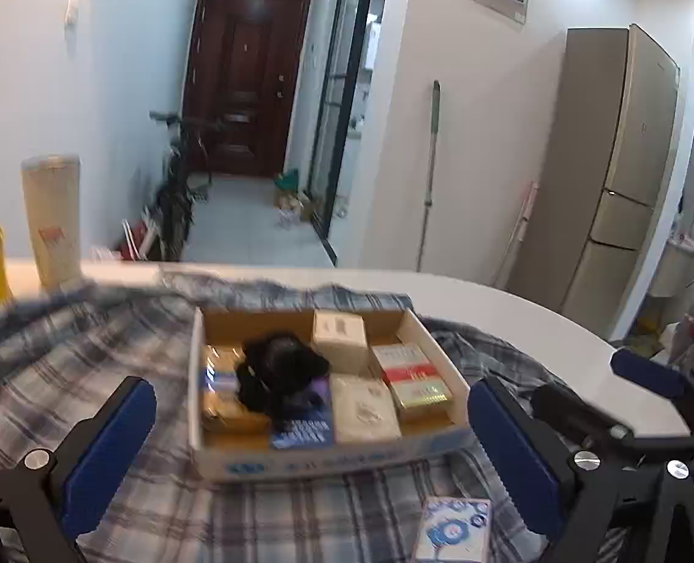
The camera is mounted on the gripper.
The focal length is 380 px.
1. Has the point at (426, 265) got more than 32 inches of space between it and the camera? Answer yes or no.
Yes.
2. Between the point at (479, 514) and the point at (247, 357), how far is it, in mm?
Approx. 219 millimetres.
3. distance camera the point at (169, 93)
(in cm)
Approx. 270.8 centimetres.
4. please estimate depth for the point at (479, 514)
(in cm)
Approx. 21.6 centimetres.
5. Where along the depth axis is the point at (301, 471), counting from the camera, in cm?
Approx. 24.9 centimetres.
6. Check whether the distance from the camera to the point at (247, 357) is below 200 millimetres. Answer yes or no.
No.
